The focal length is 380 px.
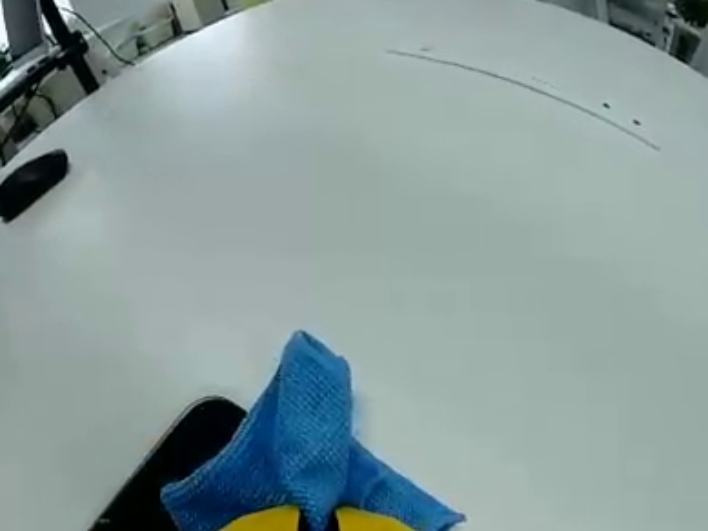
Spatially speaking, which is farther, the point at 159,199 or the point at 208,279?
the point at 159,199

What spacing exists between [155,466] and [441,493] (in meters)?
0.117

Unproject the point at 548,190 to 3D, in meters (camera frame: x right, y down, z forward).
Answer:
(0.128, -0.054, 0.226)

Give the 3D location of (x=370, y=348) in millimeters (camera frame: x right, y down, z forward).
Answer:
(7, 35, 162)

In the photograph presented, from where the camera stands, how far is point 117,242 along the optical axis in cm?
22.6

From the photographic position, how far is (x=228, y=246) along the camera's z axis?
0.689 feet

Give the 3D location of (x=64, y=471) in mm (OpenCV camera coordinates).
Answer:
(-140, 96, 126)

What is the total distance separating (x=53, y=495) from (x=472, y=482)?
195 mm

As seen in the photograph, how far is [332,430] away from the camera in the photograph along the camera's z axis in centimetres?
9.8

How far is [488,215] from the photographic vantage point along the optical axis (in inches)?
8.33

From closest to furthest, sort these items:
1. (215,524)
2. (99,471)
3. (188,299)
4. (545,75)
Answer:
(215,524), (99,471), (188,299), (545,75)

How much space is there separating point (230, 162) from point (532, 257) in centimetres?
21.1

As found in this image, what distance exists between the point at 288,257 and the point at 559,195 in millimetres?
176

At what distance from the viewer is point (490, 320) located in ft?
0.549

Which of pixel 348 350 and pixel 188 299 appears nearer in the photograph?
pixel 348 350

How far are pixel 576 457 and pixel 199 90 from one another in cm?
46.4

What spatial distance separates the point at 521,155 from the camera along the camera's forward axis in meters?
0.251

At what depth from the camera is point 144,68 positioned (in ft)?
1.755

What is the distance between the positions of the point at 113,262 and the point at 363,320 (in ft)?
0.547

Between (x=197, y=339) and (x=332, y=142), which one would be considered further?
(x=332, y=142)

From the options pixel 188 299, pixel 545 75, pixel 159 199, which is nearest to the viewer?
pixel 188 299

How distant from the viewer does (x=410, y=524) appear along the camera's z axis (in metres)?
0.094

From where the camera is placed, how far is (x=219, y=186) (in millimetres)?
248
